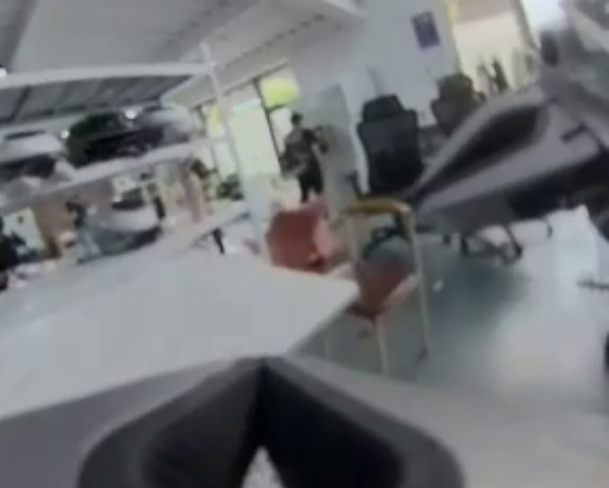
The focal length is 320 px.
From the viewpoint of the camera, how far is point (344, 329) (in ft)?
5.815

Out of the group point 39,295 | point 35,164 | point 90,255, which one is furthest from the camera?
point 90,255

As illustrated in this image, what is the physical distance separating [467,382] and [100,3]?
3.442 meters

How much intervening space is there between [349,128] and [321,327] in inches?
162.20

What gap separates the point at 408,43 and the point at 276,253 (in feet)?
10.966

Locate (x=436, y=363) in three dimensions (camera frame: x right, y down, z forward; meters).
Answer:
(0.583, 0.532, 1.372)

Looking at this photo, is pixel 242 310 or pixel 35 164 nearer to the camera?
pixel 242 310

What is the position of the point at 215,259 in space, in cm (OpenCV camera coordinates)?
(-27.4, 5.3, 96.4)

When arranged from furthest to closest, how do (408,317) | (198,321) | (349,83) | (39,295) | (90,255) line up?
(349,83), (408,317), (90,255), (39,295), (198,321)

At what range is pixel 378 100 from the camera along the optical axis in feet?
7.746

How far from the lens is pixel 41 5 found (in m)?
1.250

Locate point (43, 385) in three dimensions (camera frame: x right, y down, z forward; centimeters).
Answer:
(-47.3, 28.4, 46.4)

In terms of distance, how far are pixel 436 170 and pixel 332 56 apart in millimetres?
4723

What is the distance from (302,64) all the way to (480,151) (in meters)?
4.891

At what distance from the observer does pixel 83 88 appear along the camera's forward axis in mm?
1132

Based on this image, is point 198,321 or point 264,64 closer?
point 198,321

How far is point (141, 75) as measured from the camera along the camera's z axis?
124.4 cm

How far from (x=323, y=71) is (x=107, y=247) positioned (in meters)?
4.044

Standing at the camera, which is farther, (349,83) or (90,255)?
(349,83)

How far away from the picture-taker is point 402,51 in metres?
3.727

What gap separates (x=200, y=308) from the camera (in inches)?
26.62

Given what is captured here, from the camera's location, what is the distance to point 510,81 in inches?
133.61

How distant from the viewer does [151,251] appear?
4.338 feet
